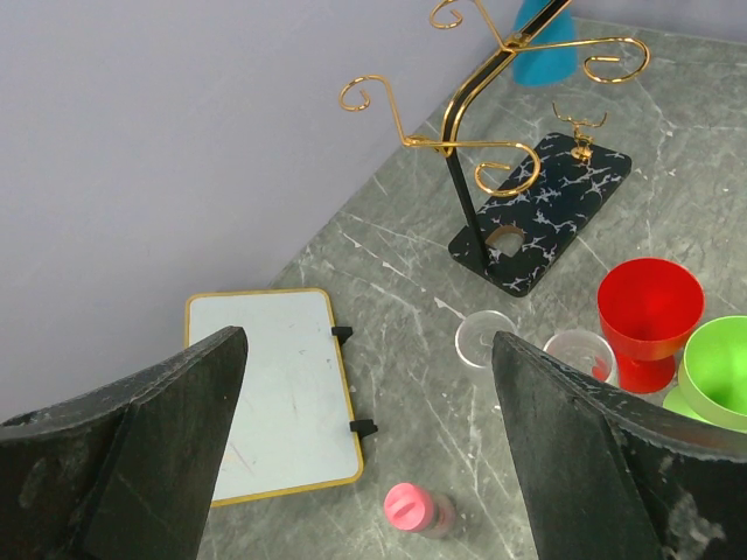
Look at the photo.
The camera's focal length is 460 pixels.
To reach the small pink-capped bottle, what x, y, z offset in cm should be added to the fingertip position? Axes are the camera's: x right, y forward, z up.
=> (4.5, 27.6, -19.6)
